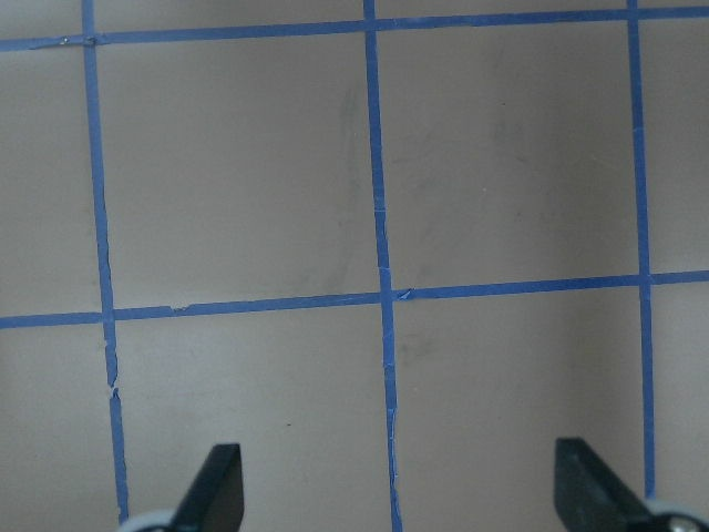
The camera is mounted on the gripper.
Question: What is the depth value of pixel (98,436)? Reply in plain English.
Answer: Looks like 448 millimeters.

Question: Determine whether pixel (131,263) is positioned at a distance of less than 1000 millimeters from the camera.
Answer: Yep

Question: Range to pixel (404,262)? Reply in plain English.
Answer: That's 454 millimeters.

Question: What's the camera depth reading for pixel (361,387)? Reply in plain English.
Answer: Its depth is about 457 millimeters.

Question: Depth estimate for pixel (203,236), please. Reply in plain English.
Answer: That's 446 millimeters.

